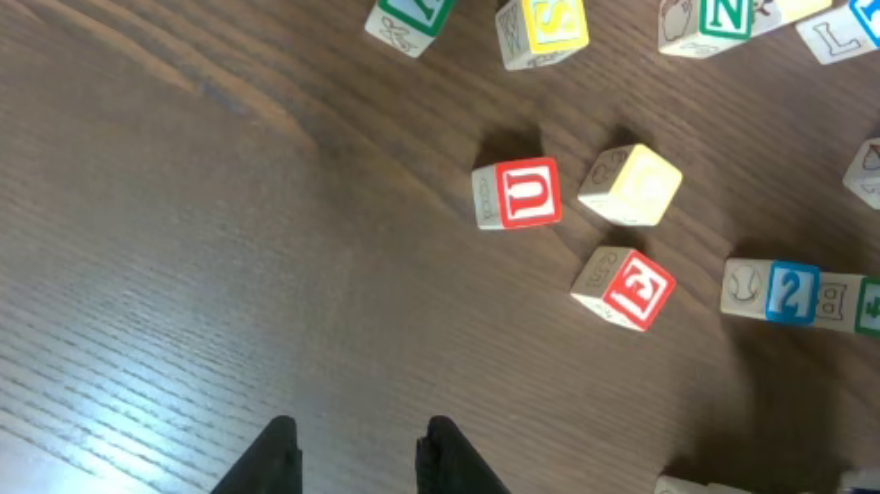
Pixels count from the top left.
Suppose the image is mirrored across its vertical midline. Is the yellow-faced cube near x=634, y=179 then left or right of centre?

left

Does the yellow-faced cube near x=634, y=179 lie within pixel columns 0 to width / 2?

no

